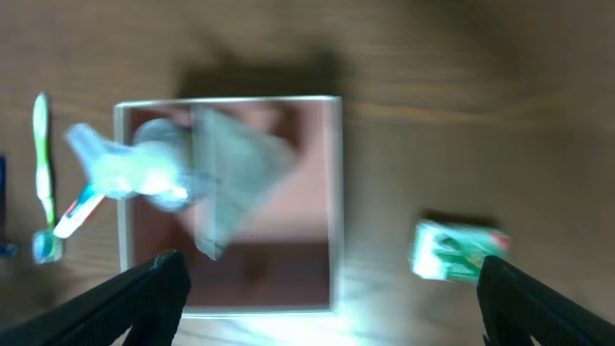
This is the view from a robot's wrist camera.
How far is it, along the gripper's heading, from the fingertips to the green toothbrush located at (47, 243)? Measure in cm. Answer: 24 cm more.
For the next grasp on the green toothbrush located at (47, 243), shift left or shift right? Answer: Left!
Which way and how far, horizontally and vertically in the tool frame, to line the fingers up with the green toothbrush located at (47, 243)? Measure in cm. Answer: The gripper should go 33 cm left and 18 cm down.
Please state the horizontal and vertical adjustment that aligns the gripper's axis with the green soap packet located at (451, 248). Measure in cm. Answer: You'd move 13 cm right and 16 cm down.
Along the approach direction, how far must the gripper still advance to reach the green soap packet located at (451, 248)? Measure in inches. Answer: 8 in from the fingertips.
